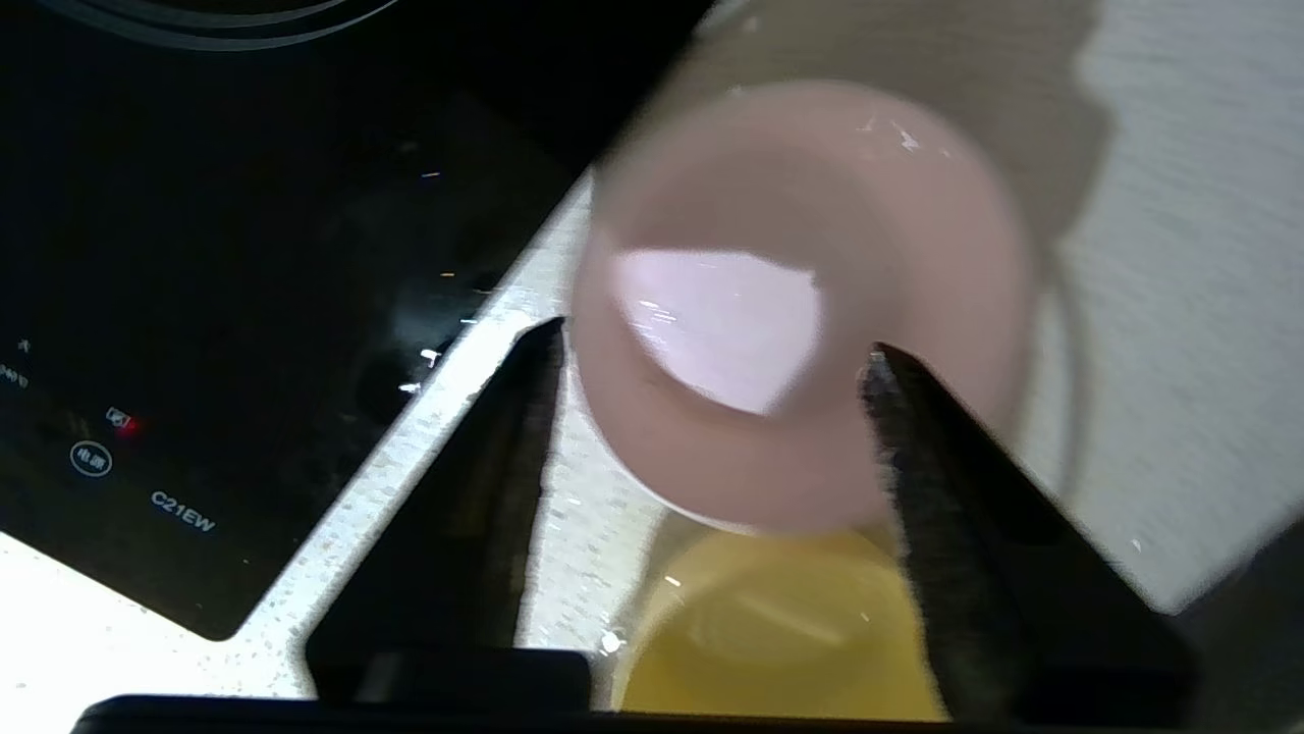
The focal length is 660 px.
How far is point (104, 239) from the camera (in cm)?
19.5
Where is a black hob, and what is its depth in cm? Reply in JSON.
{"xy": [204, 305], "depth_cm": 20.3}
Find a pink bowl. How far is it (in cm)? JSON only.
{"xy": [805, 305], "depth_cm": 21.9}
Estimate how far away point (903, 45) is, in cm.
19.6
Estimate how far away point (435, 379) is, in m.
0.219
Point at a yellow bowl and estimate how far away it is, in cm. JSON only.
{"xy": [775, 632], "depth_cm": 26.0}
